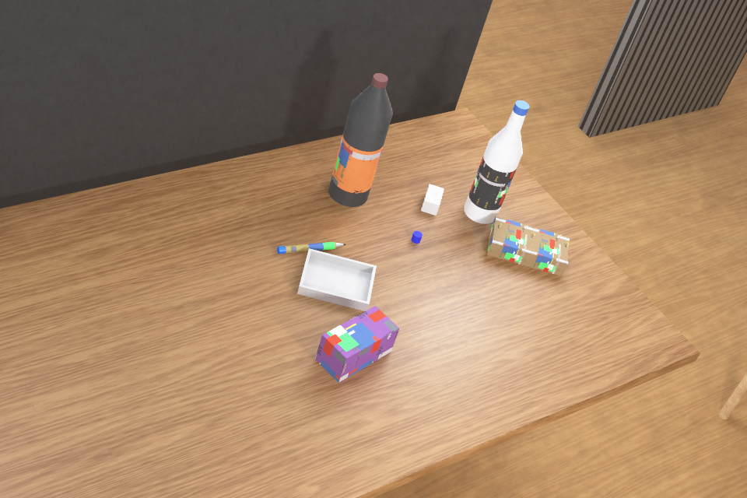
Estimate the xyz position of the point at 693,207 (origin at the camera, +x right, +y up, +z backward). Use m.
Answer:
(1.062, 0.138, -3.770)

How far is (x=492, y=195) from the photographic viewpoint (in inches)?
96.43

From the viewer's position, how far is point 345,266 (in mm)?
2303

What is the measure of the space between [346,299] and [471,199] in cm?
43.3

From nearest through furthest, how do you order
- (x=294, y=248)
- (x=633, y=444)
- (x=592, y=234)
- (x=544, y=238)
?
(x=294, y=248)
(x=544, y=238)
(x=633, y=444)
(x=592, y=234)

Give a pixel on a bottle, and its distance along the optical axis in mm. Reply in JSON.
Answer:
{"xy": [362, 144], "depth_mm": 2329}

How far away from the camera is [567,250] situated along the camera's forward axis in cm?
244.1

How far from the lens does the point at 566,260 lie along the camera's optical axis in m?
2.42

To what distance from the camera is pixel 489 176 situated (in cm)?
242.0

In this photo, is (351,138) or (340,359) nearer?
(340,359)

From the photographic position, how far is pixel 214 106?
94.60 inches

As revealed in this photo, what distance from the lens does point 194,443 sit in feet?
6.29

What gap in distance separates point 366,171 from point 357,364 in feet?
1.56

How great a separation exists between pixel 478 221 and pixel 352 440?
2.289 feet

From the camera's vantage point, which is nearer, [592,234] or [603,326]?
[603,326]

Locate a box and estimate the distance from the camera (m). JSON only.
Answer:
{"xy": [356, 343], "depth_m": 2.068}

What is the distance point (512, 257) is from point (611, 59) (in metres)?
1.55

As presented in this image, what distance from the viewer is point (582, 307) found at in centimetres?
238.2

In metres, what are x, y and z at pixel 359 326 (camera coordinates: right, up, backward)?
(-0.025, -0.143, -2.101)
